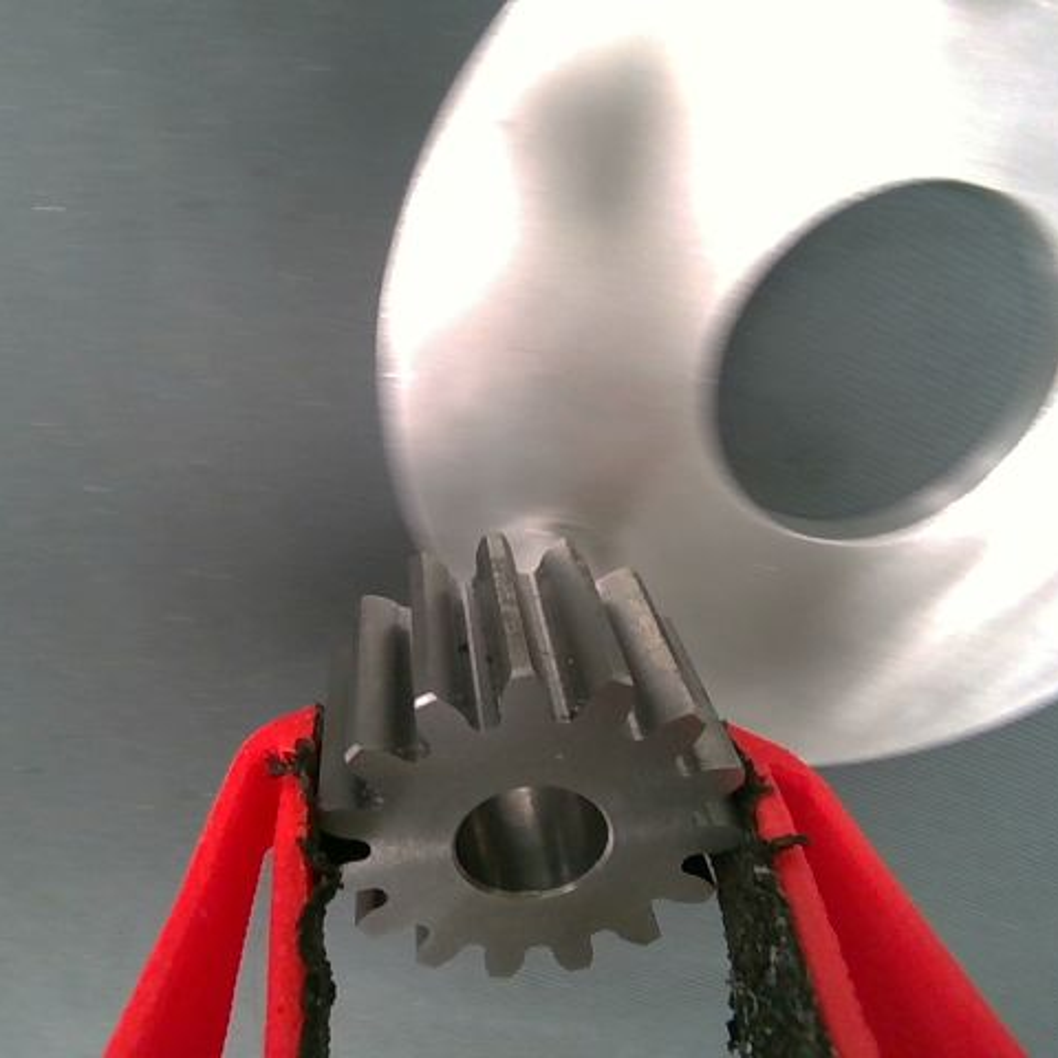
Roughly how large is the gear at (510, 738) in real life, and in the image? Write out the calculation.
Physical span ≈ 4.2 cm
Endpoints: (446, 570), (592, 955)
Span in pixels = √((592 − 446)² + (955 − 570)²) = 412 px
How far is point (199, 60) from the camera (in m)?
0.10
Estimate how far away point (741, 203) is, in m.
0.10
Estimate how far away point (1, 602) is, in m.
0.13
